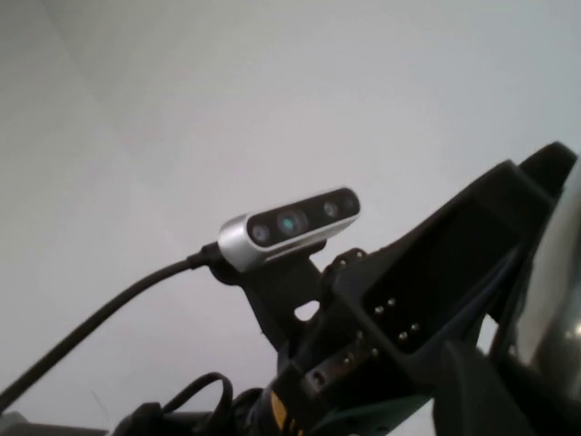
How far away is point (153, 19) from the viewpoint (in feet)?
3.635

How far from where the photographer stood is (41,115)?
4.152ft

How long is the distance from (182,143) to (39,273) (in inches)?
16.90

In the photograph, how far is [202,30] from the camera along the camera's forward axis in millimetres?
1026

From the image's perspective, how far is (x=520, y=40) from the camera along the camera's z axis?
70.0 centimetres

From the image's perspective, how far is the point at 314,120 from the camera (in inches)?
34.31

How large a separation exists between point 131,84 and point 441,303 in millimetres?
1075

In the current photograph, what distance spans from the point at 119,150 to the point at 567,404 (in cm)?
112.3

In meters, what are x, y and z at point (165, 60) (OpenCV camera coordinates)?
(-0.238, -0.301, 1.079)

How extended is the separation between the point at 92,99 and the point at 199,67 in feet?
1.049

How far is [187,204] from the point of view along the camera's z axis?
101.0cm

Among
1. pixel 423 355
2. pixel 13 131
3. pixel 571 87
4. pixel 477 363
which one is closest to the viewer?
pixel 477 363

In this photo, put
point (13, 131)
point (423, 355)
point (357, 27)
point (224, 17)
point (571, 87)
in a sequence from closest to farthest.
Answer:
point (423, 355)
point (571, 87)
point (357, 27)
point (224, 17)
point (13, 131)

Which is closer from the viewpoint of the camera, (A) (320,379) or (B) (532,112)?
(A) (320,379)

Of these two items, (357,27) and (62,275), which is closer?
(357,27)

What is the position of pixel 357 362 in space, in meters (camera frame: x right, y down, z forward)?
(0.020, 0.044, 0.170)

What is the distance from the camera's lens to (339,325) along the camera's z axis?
0.175 metres

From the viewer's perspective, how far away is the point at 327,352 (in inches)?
7.09

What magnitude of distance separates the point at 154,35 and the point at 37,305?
0.592 m

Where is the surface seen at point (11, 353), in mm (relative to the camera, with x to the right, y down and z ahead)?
(-563, 274, 1129)

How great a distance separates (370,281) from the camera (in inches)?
6.69

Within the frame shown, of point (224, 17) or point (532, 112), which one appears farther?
point (224, 17)

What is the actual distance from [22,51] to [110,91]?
0.293m
